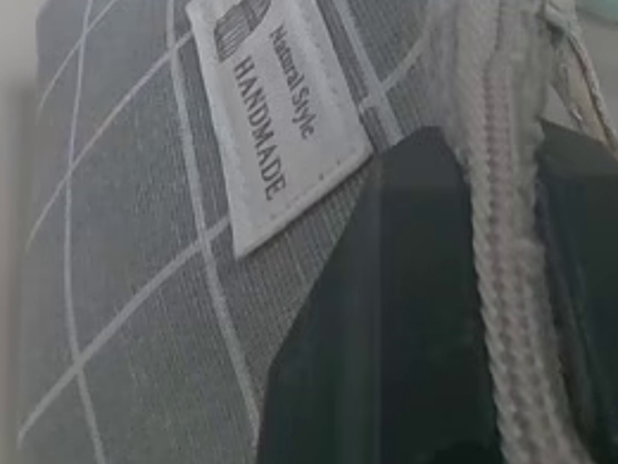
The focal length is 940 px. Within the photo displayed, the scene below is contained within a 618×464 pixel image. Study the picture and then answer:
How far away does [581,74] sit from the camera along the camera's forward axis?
0.11m

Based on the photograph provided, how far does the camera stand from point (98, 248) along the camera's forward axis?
172 millimetres

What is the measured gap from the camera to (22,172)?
23.9 cm

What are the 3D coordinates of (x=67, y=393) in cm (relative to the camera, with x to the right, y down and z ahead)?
(-4.0, 2.7, 16.7)

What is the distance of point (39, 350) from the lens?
18.2 centimetres

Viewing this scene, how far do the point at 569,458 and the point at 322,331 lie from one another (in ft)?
0.06

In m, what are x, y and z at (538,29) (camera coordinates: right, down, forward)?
(0.024, -0.021, 0.095)

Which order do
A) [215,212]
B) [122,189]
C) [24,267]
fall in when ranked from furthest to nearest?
[24,267]
[122,189]
[215,212]

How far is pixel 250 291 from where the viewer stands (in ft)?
0.43

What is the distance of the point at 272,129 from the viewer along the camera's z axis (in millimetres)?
139

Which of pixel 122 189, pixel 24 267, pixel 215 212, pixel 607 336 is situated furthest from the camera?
pixel 24 267

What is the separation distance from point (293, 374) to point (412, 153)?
0.02m

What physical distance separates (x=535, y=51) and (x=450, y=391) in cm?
4.3

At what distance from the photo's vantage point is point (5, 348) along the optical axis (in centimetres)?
19.7

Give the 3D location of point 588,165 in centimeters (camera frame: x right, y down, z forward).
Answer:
(2.2, -0.5, 7.4)

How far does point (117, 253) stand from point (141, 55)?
0.04 meters

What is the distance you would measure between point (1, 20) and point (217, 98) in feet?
0.55

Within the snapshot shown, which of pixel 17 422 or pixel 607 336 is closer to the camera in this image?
pixel 607 336

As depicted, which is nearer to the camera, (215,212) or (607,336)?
(607,336)

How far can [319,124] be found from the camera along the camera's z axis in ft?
0.42

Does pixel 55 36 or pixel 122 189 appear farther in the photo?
pixel 55 36

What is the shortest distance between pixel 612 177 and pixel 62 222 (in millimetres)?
137

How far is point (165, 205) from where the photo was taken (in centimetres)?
15.6
